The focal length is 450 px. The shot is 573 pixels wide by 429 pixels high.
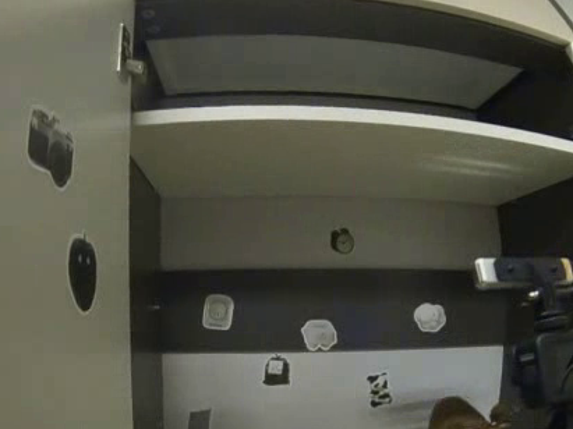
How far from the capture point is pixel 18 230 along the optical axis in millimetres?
145

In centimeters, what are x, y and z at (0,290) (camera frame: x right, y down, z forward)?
(-9.6, 2.5, 12.6)

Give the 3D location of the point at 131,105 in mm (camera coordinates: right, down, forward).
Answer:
(-125, -113, 361)

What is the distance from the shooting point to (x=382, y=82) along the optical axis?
0.638 metres

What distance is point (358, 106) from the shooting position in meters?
0.660

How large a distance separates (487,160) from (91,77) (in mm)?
394

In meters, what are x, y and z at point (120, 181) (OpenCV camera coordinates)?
(-0.111, -0.029, 0.293)

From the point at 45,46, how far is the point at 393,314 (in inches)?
20.85

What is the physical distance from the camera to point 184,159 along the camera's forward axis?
44.7 cm

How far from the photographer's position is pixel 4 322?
0.125 metres

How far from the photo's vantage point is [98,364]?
0.692 feet

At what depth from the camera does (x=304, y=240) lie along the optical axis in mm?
588

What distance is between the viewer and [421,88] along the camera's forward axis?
25.66 inches

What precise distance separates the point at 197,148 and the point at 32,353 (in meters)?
0.311

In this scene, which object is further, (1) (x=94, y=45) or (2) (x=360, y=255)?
(2) (x=360, y=255)

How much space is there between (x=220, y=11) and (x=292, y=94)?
22.0cm

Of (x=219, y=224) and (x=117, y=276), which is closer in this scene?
(x=117, y=276)

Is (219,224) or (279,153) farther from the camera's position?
(219,224)

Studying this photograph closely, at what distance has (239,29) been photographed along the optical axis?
49.5 cm

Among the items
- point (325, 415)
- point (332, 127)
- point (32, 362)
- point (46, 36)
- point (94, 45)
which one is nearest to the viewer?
point (32, 362)

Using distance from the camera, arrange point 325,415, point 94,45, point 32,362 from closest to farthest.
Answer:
point 32,362 < point 94,45 < point 325,415

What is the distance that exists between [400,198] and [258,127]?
0.304 metres

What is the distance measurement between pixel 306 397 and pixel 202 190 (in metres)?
0.330
